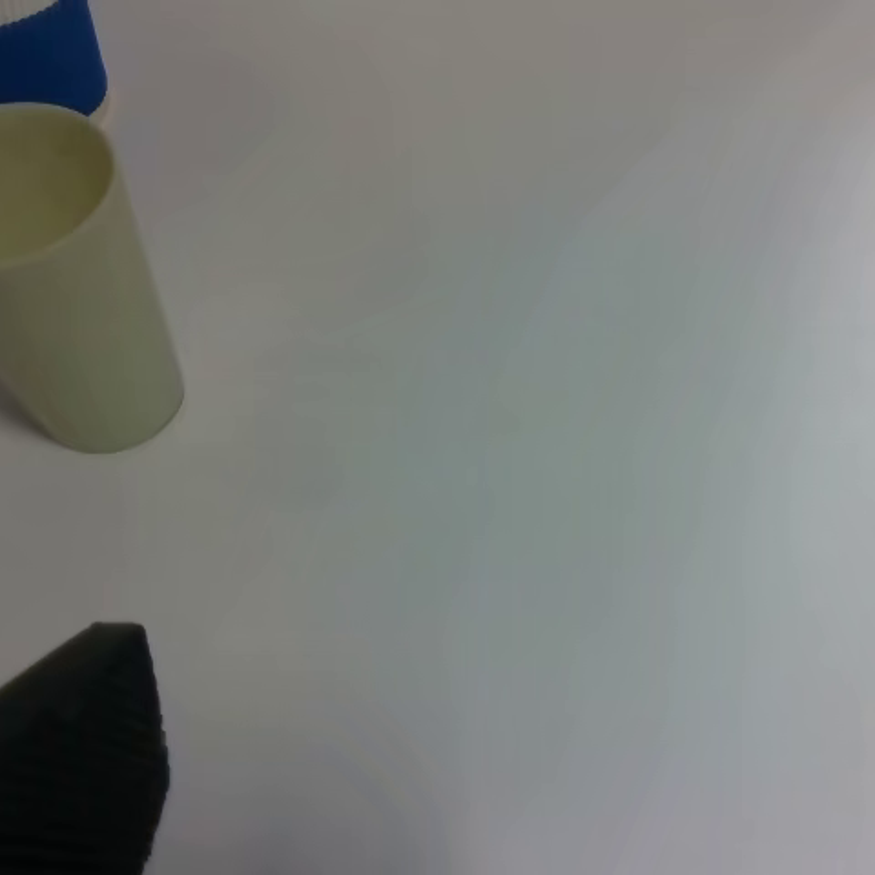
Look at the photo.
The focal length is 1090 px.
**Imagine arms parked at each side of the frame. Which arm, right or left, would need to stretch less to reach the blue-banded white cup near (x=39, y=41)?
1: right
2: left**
2

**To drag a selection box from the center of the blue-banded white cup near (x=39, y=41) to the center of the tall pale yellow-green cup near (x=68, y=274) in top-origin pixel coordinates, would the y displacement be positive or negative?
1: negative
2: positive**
2

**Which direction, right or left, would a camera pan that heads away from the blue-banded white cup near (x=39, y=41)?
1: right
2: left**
1

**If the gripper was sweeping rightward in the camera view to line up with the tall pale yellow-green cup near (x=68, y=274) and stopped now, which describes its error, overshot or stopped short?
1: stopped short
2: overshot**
2

